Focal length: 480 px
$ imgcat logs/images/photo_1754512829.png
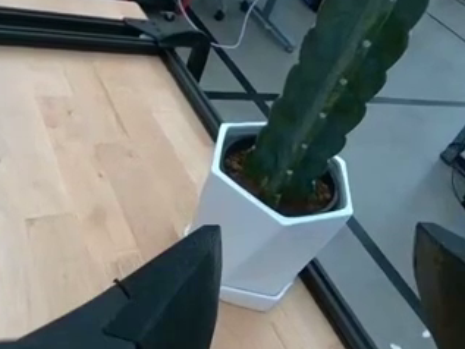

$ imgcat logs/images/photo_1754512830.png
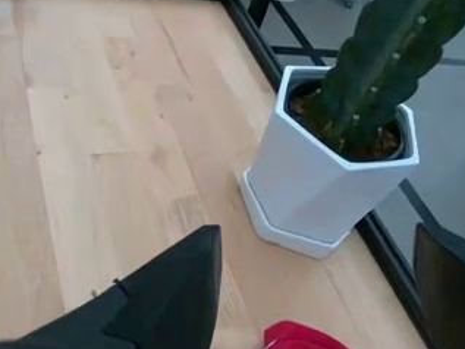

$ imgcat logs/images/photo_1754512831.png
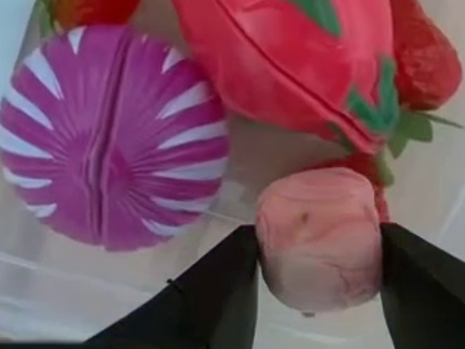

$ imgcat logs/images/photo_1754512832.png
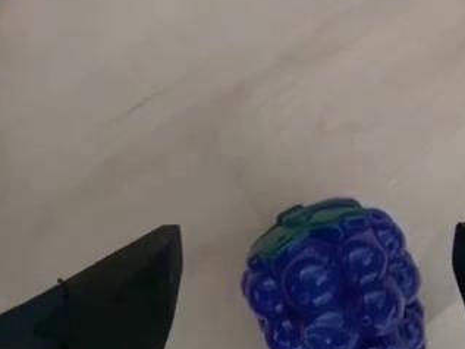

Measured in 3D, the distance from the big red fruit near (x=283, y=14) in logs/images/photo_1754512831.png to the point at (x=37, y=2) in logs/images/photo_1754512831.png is 7.8 centimetres.
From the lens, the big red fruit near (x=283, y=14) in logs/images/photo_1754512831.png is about 8.7 centimetres away.
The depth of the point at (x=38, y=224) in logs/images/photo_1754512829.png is 46.6 centimetres.
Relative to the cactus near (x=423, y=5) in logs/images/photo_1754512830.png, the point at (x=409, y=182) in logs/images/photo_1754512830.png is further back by 172.1 centimetres.
